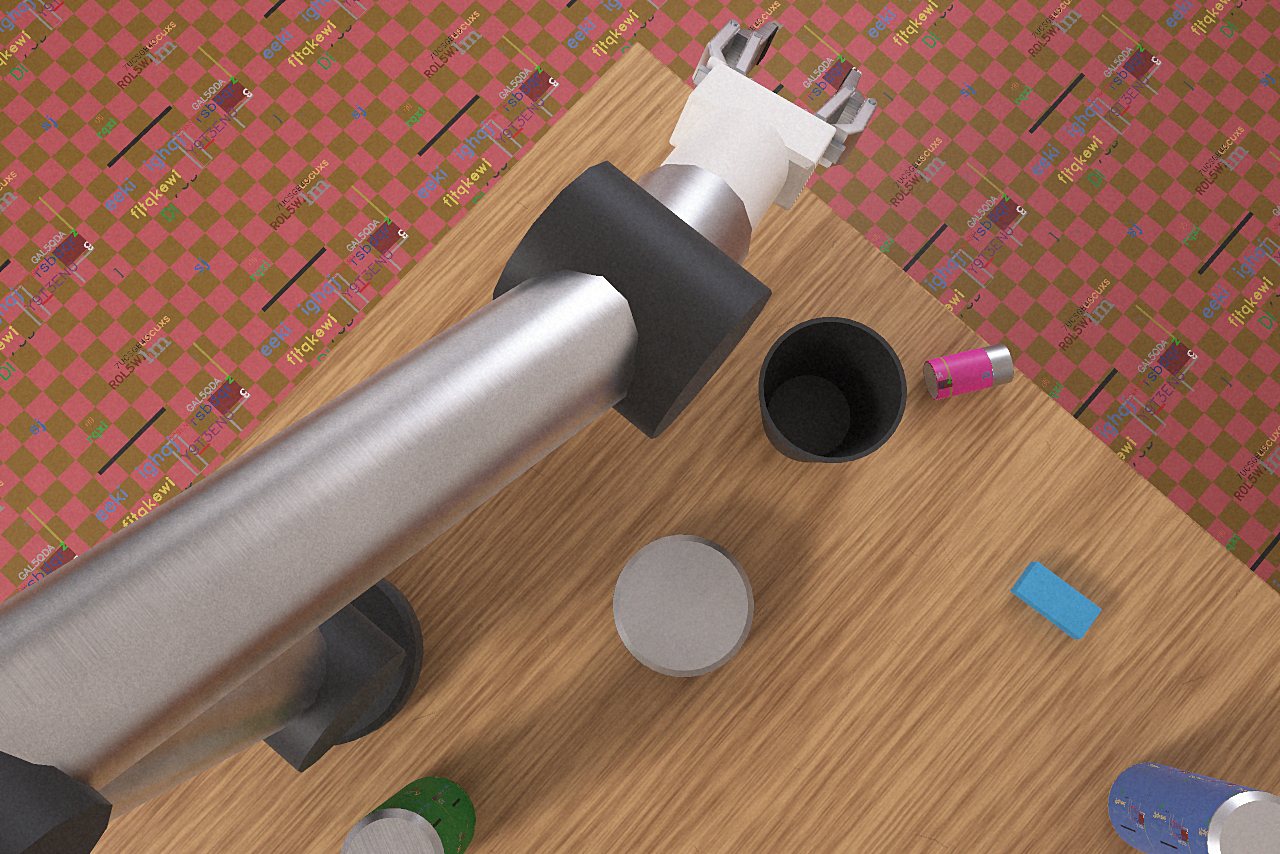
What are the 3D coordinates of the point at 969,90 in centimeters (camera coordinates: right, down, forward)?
(40.3, -41.1, 145.3)

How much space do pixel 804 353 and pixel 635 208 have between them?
0.267 meters

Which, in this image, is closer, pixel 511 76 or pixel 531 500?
pixel 531 500

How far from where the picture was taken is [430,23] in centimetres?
145.8

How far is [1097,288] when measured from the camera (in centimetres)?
141.5

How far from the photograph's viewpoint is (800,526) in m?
0.755

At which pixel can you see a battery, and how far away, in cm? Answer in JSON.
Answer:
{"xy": [968, 371], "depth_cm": 74.6}

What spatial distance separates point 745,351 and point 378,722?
0.323 meters

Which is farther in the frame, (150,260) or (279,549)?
(150,260)

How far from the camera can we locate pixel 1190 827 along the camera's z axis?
0.621m

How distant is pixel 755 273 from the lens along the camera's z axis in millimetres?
782

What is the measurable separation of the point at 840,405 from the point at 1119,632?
0.736ft

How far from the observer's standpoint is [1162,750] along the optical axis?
2.413 feet

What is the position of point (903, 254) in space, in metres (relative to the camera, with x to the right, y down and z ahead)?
(0.314, -0.206, 1.418)

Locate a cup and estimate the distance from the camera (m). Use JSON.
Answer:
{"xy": [831, 391], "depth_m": 0.765}

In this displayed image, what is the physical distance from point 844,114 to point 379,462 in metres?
0.400

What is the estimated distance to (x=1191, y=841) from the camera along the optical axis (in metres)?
0.619

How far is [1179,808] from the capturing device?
0.639 metres

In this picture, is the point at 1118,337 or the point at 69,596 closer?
the point at 69,596
